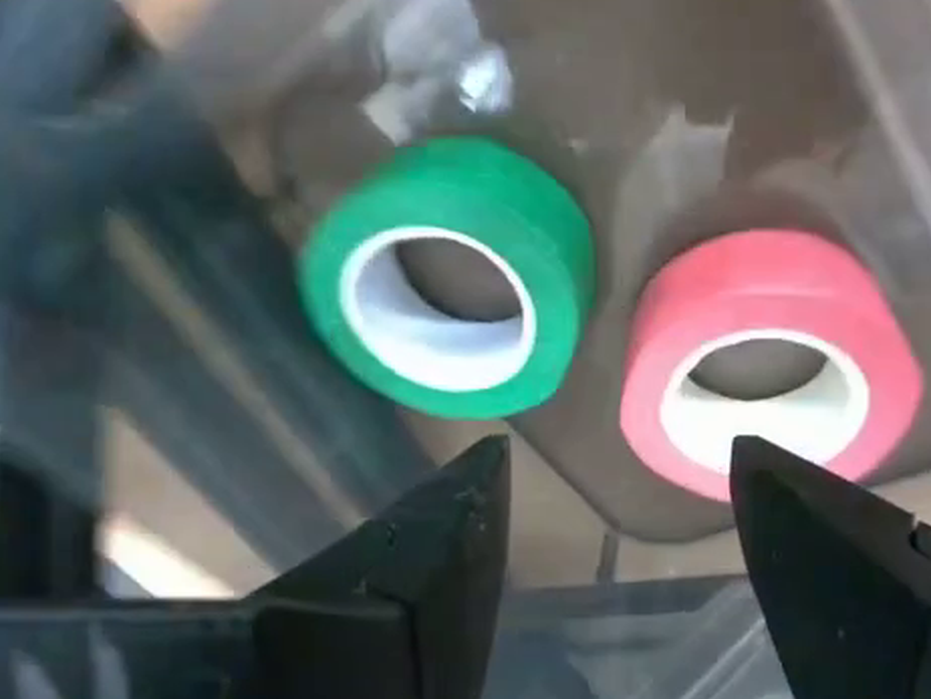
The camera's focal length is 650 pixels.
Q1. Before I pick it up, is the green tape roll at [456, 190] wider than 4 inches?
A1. no

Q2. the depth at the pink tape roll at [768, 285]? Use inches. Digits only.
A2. 5.1

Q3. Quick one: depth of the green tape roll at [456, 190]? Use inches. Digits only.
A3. 5.0

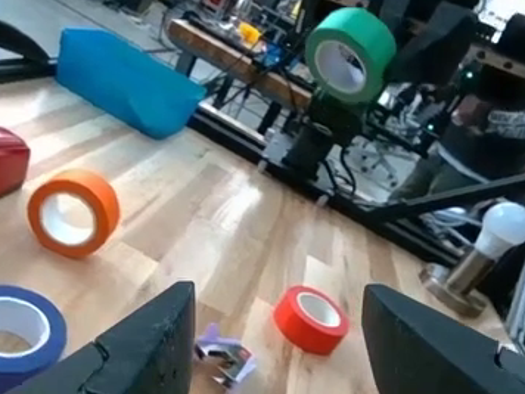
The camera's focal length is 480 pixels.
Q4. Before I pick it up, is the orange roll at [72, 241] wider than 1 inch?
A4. yes

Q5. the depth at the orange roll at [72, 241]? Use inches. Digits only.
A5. 14.1

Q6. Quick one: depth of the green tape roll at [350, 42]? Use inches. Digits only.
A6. 12.2

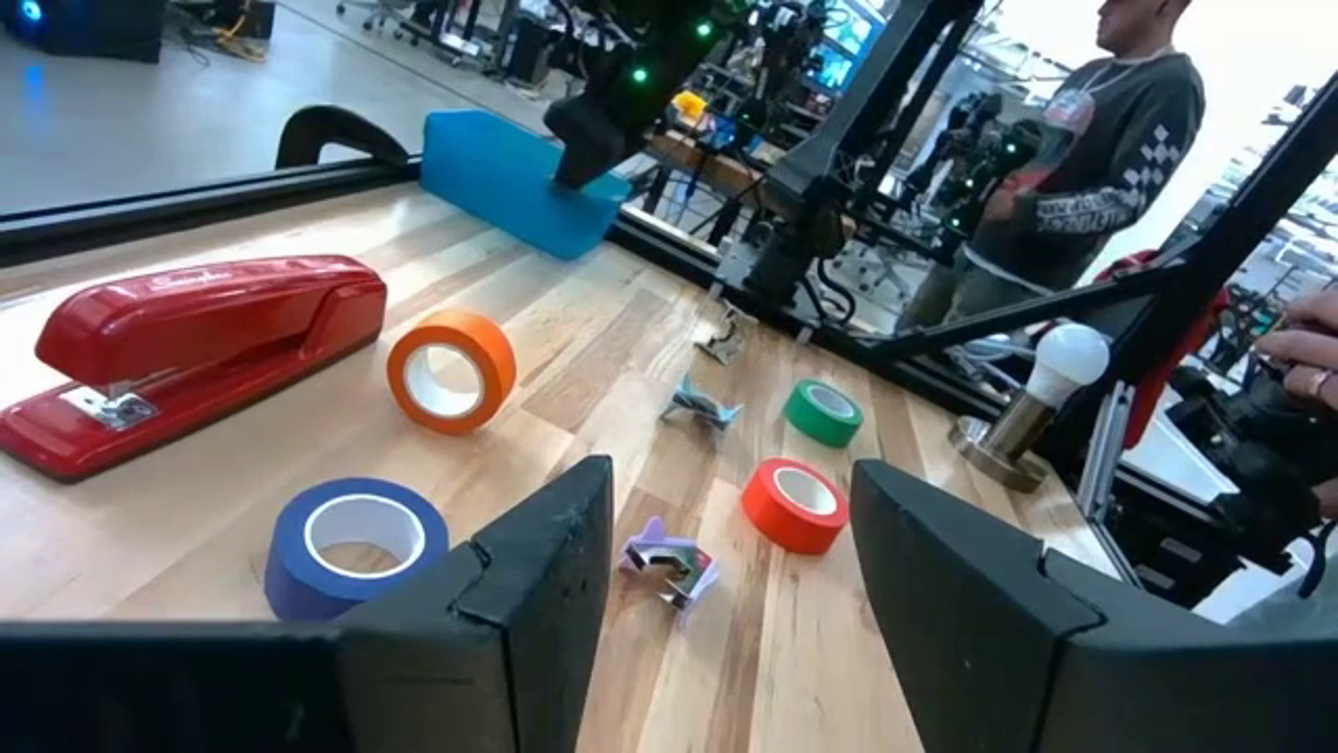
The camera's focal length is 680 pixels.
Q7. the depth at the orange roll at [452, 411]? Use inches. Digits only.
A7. 14.3

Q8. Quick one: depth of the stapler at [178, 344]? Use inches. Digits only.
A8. 10.6

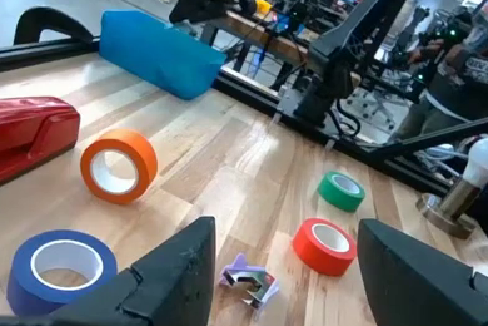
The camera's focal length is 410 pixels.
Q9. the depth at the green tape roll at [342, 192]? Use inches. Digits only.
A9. 21.4

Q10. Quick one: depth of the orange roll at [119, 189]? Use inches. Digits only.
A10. 14.3

